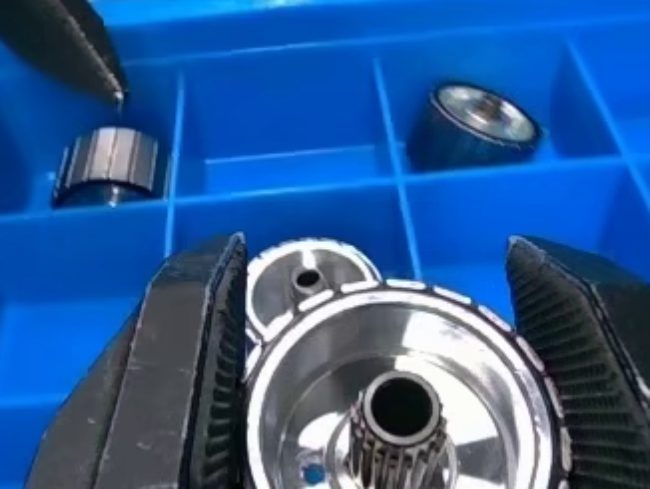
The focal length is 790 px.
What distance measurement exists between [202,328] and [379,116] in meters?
0.137

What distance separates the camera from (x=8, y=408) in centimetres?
14.7

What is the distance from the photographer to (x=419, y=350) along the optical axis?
91mm

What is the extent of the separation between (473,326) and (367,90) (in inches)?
5.09

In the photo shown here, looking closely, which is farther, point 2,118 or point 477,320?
point 2,118

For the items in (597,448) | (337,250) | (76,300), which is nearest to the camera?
(597,448)

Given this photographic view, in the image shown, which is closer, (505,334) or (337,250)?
(505,334)

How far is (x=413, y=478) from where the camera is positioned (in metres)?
0.079

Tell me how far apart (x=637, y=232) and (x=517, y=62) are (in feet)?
0.182

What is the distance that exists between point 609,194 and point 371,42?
69mm

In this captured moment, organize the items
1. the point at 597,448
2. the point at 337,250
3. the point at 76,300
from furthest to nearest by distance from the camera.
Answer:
the point at 76,300
the point at 337,250
the point at 597,448

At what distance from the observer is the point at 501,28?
0.200 meters

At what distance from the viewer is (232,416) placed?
0.079 metres

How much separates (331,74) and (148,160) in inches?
2.07

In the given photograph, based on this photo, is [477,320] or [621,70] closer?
[477,320]

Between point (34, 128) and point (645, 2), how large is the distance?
0.537ft

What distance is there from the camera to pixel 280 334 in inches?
3.39

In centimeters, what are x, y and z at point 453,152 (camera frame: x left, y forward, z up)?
(-3.3, 20.0, 2.4)

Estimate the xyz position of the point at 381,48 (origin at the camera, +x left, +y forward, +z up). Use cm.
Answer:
(-1.5, 20.0, 5.1)

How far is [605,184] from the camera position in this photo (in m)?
0.184

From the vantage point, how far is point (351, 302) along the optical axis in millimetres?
89

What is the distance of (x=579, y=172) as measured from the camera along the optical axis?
0.181 metres

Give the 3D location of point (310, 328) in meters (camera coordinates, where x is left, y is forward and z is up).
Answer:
(0.002, 0.087, -0.009)
